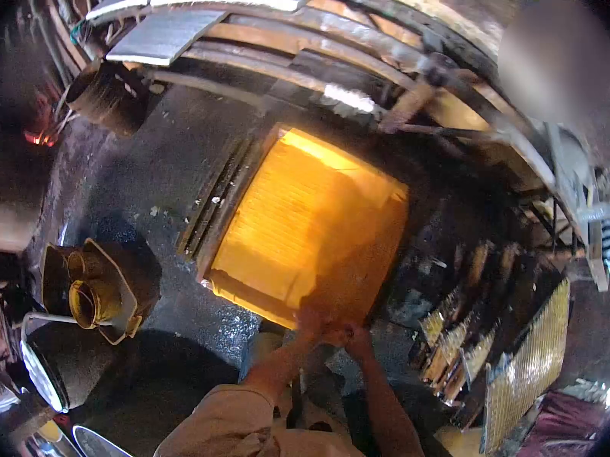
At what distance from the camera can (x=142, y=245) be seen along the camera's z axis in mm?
1176

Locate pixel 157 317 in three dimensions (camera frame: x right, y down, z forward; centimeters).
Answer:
(-88.6, 53.1, 113.8)

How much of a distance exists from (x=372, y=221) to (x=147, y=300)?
1.32 meters

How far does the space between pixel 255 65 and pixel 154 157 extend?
2.954 ft

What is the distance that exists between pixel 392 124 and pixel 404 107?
0.10 metres

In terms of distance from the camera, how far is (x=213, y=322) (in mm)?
1172

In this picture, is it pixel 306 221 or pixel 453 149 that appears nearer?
pixel 306 221

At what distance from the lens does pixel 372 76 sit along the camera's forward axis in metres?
1.05

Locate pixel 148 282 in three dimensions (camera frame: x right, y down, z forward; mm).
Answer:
(-942, 324, 1158)

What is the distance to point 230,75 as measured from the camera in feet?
4.06

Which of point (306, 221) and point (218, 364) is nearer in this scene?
point (306, 221)

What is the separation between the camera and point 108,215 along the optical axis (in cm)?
116.7

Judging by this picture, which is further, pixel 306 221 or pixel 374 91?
pixel 374 91

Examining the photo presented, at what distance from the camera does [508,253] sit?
53.0 centimetres

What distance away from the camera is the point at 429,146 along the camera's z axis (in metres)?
1.17

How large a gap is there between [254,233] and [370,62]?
0.93 meters

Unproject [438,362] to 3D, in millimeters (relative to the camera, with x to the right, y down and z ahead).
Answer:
(459, 457, 611)

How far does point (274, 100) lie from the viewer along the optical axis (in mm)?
952

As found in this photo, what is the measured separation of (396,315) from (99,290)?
1.61 m

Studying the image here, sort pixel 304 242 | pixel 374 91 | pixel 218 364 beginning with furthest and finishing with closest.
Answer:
pixel 218 364
pixel 374 91
pixel 304 242

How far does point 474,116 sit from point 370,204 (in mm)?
1024

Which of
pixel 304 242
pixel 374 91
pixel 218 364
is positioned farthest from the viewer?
pixel 218 364

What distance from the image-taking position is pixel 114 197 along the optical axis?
1.18m
